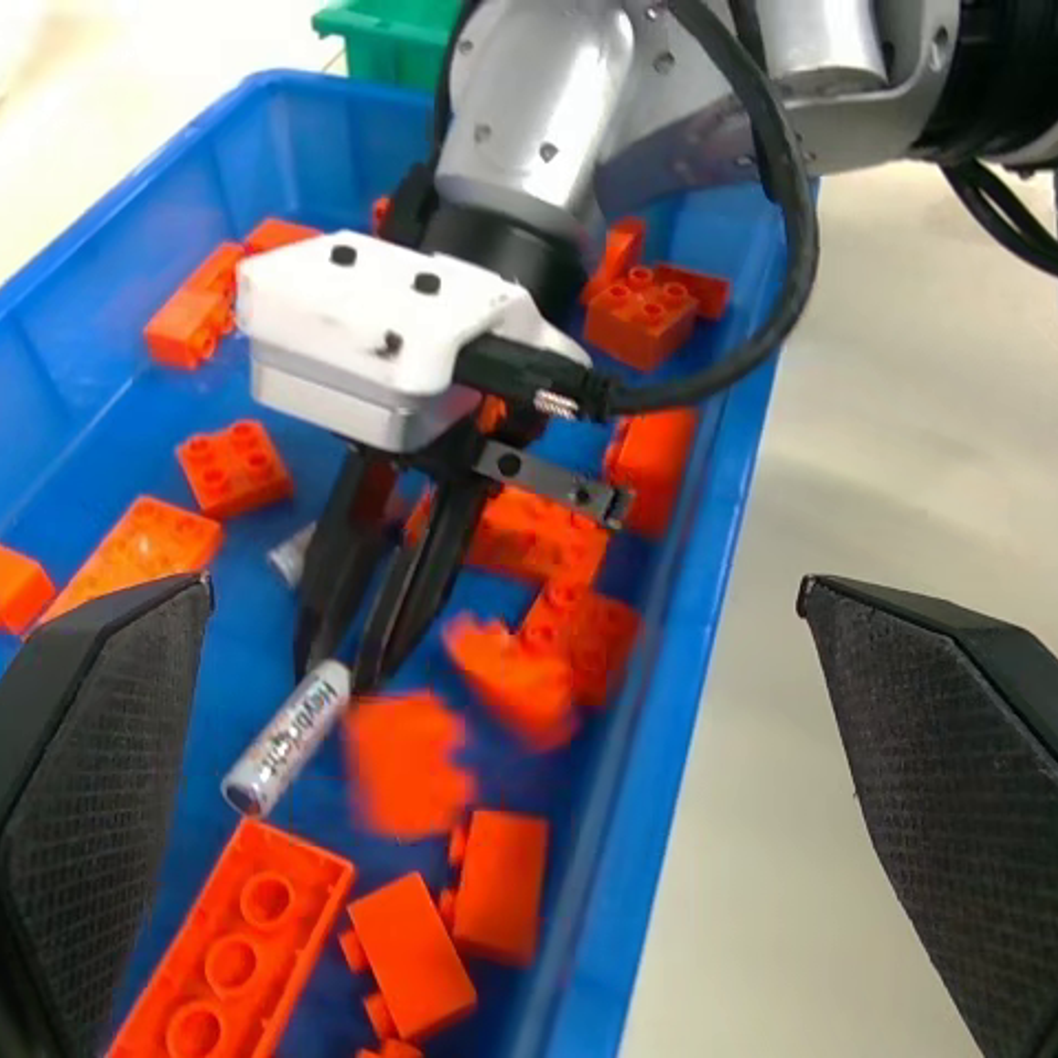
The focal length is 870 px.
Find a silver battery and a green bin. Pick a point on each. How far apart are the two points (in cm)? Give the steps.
Silver battery: pixel (314, 706), depth ≈ 22.3 cm
Green bin: pixel (397, 38), depth ≈ 35.0 cm
Difference in the image plane ≈ 24.8 cm
Depth difference = 35.0 - 22.3 = 12.7 cm
Distance = sqrt(difference in the image plane^2 + depth difference^2) = sqrt(24.8^2 + 12.7^2) = 27.9 cm
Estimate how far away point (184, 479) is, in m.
0.29
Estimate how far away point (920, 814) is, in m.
0.08
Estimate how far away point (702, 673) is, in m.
0.17
